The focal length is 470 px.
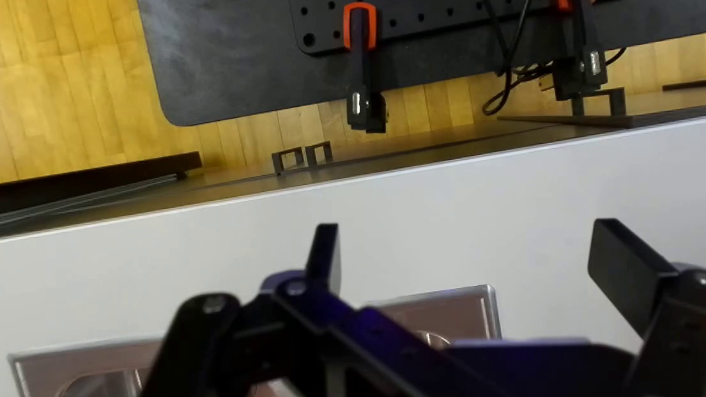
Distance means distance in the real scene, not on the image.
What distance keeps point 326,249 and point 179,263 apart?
33.7 centimetres

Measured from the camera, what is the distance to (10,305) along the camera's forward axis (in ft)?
1.52

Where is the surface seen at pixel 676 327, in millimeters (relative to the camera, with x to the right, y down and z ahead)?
(64, 26, 90)

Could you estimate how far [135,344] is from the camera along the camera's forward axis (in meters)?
0.44

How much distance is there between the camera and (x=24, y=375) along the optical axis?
0.46m

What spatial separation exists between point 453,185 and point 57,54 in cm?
145.5

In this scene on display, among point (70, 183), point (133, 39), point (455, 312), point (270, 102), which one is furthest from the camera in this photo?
point (133, 39)

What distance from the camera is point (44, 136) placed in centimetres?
146.3

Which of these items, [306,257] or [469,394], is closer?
[469,394]

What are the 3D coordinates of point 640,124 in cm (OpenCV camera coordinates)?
(23.6, -6.0, 37.3)

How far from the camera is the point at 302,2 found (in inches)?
18.62

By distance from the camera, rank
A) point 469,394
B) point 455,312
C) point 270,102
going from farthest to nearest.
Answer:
point 270,102 → point 455,312 → point 469,394

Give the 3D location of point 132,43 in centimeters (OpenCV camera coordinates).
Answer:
(-63.3, -44.6, 138.3)

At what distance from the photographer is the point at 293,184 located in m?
0.44

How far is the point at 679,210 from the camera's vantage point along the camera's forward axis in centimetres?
37.2

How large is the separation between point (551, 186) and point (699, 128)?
4.83 inches

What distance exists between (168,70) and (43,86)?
120.0 centimetres

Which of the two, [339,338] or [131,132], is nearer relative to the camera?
[339,338]

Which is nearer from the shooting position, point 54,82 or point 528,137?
point 528,137

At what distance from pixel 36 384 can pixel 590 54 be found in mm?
613

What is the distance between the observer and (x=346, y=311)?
0.10 metres

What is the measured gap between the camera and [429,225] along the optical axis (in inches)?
15.82

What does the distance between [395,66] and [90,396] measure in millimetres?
449
